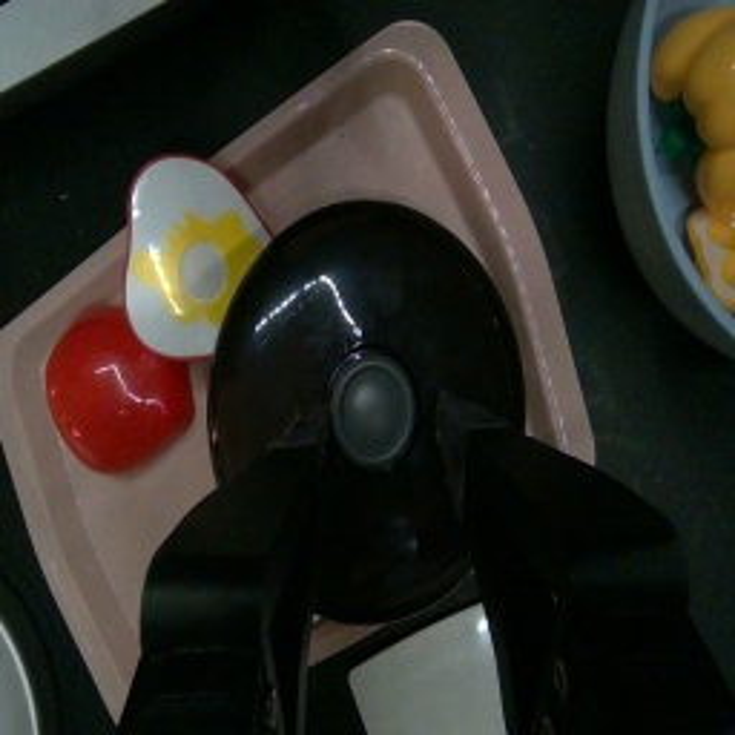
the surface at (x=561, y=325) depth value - 0.169 metres
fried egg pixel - (x=188, y=239)
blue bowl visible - Yes
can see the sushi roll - No
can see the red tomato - Yes
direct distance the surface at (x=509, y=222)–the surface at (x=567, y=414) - 0.059 metres
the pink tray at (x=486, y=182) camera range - 0.170 metres
